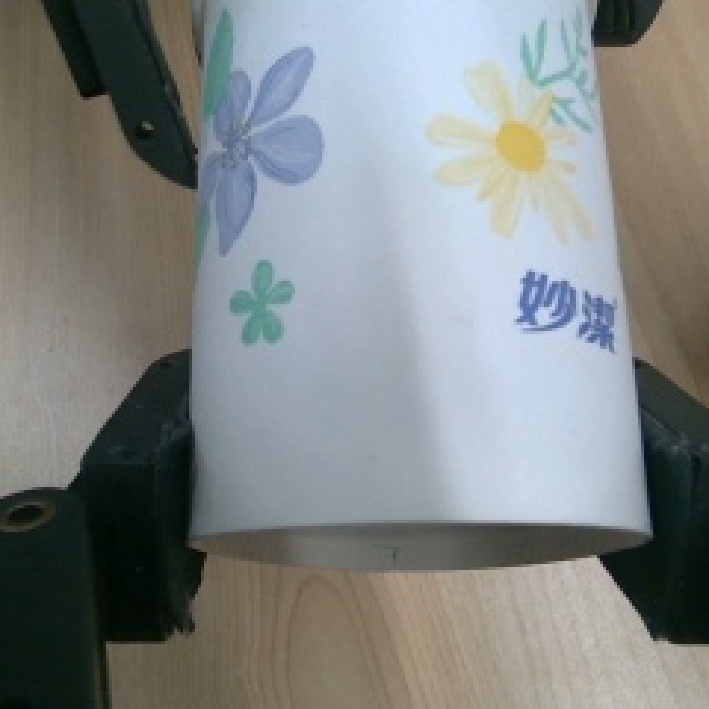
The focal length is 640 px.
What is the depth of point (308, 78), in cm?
6.7
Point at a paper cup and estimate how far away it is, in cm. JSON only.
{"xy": [418, 429], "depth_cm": 6.0}
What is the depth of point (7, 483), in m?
0.204
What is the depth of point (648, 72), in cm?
24.9
